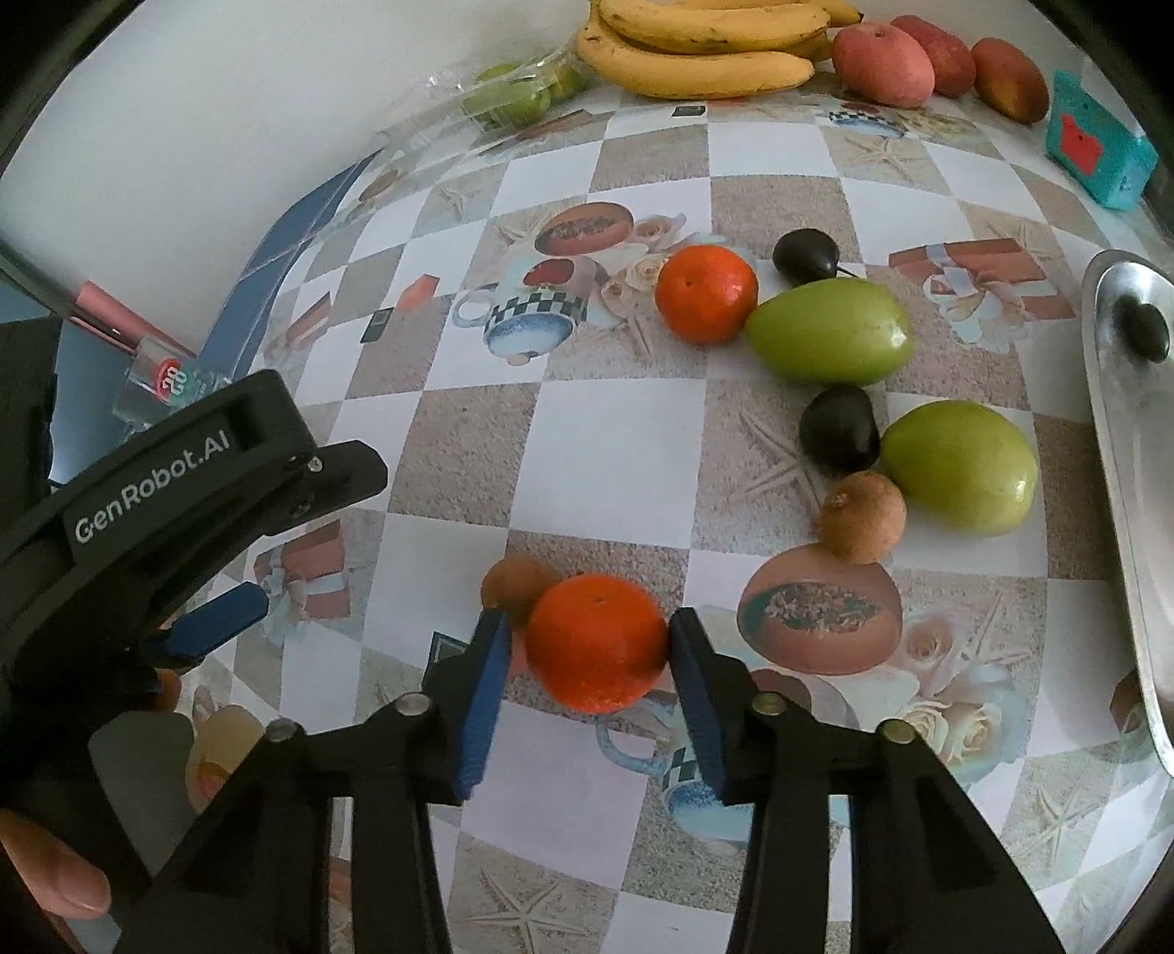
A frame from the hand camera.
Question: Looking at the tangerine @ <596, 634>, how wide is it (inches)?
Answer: Best guess: 1.5 inches.

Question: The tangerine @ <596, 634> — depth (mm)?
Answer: Close to 107 millimeters.

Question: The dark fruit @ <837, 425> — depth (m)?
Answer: Its depth is about 0.115 meters.

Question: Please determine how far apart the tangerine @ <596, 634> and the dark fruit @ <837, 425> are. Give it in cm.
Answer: Somewhere around 9.0 centimeters.

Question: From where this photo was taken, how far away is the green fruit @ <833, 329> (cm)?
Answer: About 11.1 centimeters from the camera.

